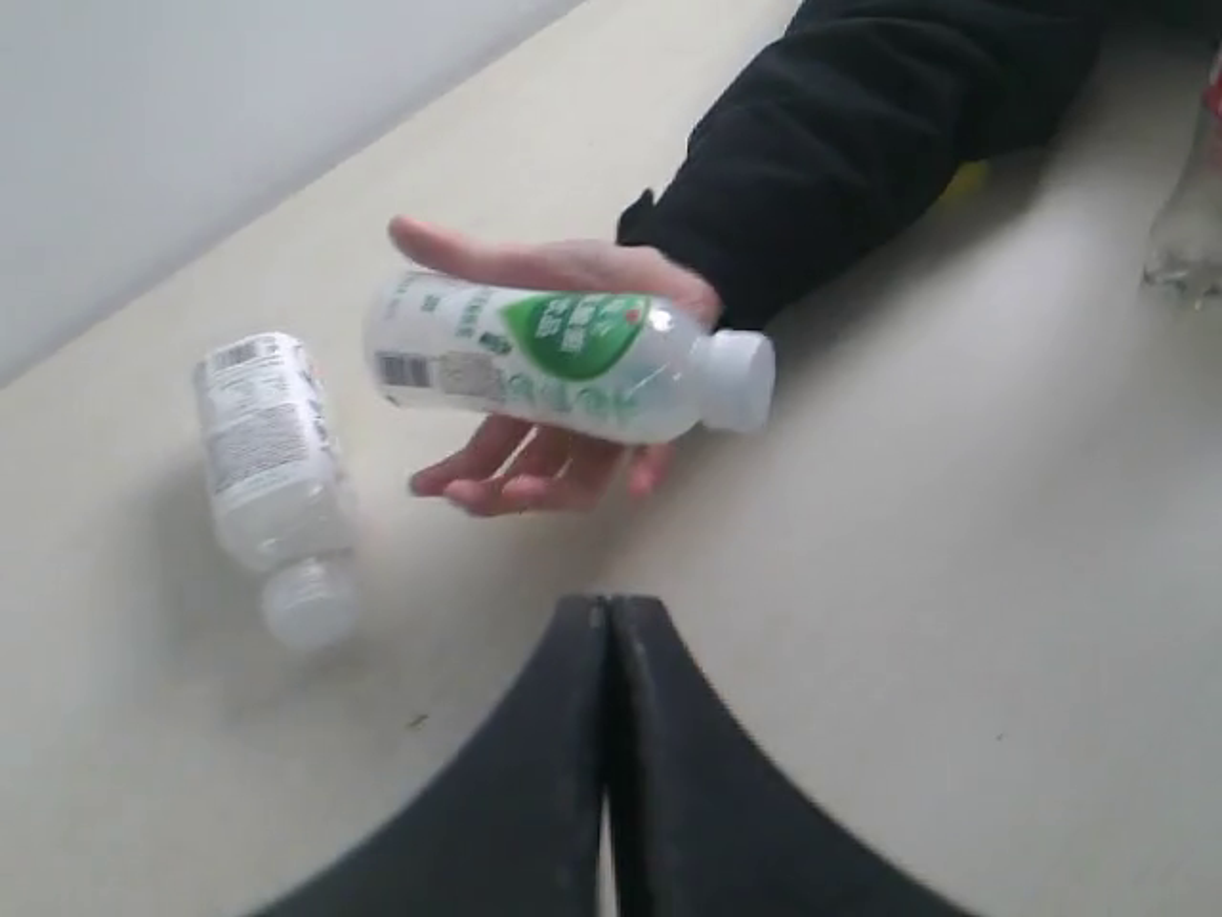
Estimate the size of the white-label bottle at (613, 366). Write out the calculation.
Physical size ≈ 16.6 cm
Edges: (366, 340), (772, 383)
Size in pixels = sqrt((772 - 366)^2 + (383 - 340)^2) = 408 px
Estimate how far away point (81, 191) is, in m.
0.600
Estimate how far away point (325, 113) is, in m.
0.701
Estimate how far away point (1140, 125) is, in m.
0.628
